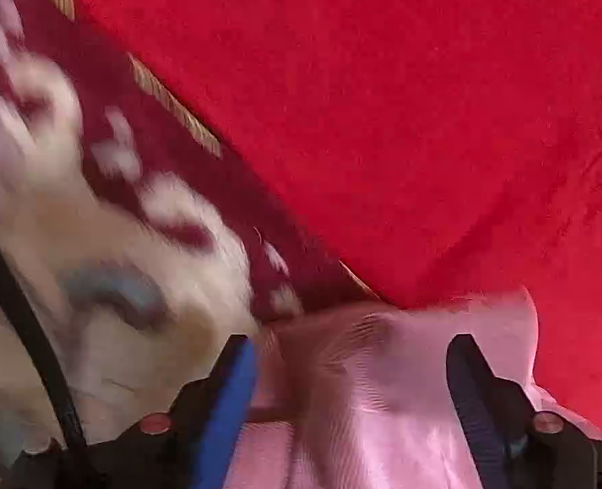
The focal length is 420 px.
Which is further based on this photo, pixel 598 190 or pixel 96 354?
pixel 598 190

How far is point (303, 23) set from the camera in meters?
0.24

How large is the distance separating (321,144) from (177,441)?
214mm

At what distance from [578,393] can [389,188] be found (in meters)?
0.30

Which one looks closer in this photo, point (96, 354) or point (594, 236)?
point (96, 354)

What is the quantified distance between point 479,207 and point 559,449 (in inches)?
9.59

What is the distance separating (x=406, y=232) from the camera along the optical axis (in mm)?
280

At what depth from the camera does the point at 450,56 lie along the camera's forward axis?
24.8 centimetres

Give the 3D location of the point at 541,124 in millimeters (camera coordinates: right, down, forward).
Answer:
(179, -91, 265)

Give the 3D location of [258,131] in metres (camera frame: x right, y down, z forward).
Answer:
(-0.027, -0.071, 0.256)

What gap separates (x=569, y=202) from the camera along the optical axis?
285 millimetres

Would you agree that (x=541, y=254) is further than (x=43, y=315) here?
Yes

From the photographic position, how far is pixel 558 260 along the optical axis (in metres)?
0.30

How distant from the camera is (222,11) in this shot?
0.23m

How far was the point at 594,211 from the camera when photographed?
0.29 metres

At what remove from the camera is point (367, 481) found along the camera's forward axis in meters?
0.13

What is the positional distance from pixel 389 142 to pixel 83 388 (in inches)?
8.89

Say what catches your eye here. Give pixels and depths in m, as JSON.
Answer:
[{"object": "pink ribbed garment", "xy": [372, 482], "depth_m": 0.132}]
